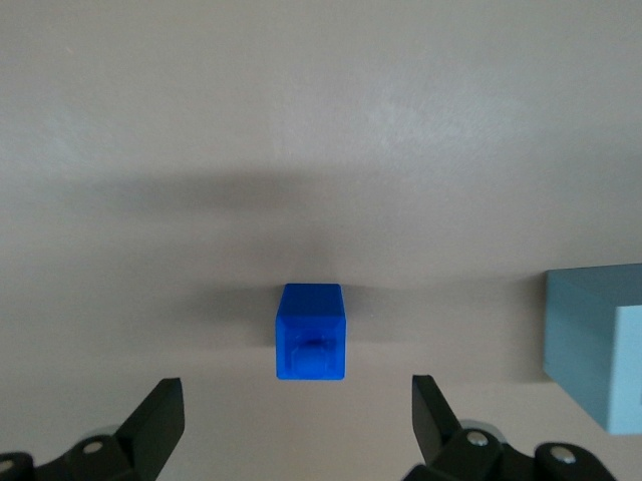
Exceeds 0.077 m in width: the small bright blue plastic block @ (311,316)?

No

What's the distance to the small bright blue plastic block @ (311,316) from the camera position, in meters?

0.244 m

